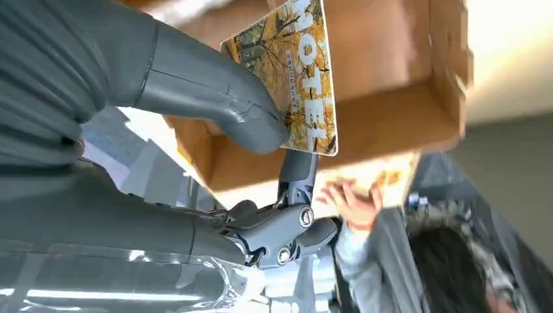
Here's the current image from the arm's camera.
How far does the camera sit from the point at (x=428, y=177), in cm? 49.9 centimeters.
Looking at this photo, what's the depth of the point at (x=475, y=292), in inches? 24.6 inches.
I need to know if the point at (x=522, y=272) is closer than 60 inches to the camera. Yes.
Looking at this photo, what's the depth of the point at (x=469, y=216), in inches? 30.4 inches.
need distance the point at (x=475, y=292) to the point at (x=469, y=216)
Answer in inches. 8.7 inches.
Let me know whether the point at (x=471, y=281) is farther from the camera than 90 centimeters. No.
